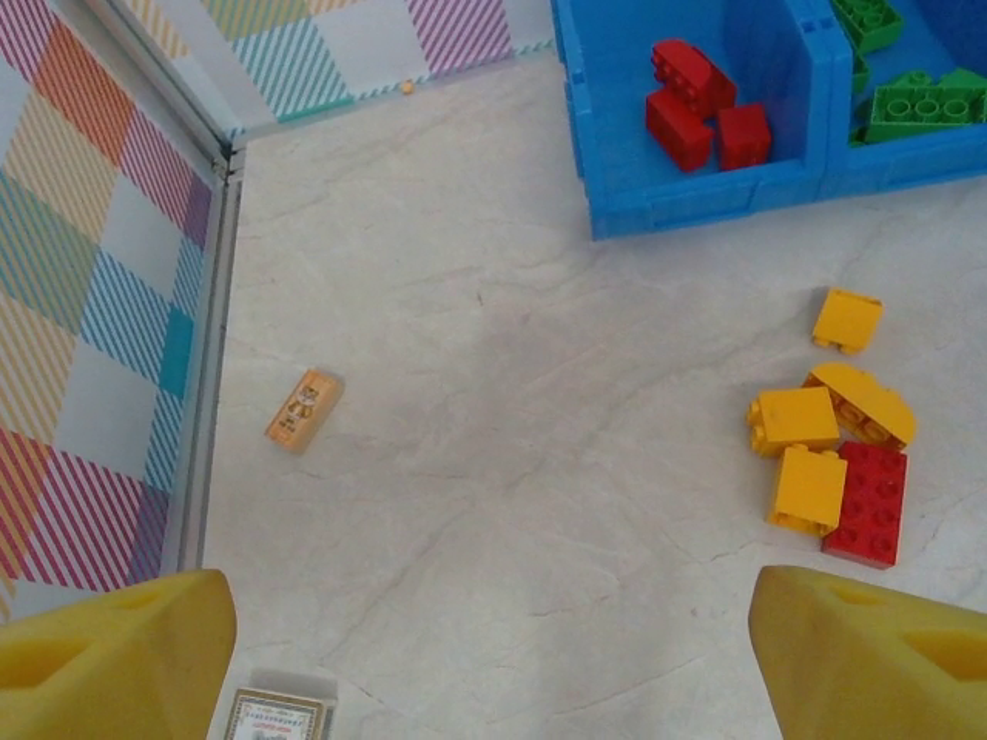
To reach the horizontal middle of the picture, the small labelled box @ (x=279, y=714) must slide right.
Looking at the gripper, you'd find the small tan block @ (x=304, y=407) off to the left in this shot.
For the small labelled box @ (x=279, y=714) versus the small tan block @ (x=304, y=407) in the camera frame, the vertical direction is down.
